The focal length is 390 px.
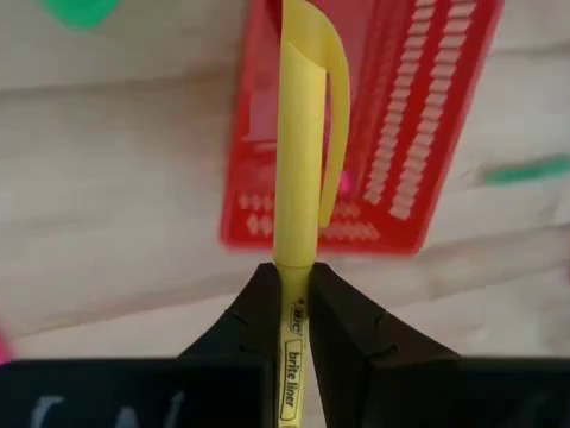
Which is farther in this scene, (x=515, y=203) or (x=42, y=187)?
(x=515, y=203)

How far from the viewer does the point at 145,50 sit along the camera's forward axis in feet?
0.610

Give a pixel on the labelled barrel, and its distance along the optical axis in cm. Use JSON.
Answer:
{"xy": [291, 312], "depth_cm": 9.6}

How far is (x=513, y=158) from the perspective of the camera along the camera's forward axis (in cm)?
28.9

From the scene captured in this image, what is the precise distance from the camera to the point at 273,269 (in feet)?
0.327

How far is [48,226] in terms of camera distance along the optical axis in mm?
200

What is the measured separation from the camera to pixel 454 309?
1.082 ft

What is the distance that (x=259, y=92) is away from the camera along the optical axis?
8.27 inches

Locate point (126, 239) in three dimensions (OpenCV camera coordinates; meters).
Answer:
(-0.092, 0.015, 0.217)

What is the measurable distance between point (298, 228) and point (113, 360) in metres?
0.060

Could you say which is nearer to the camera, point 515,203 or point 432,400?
point 432,400

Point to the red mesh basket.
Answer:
(399, 131)

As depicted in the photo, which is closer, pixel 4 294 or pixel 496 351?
pixel 4 294

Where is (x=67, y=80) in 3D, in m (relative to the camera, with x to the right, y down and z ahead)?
(-0.106, -0.065, 0.179)

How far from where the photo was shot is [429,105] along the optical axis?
207mm

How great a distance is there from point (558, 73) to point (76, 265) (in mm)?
337

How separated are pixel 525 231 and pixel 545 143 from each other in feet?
0.236

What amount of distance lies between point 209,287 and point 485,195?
0.211 meters

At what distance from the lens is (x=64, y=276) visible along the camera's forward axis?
213 millimetres
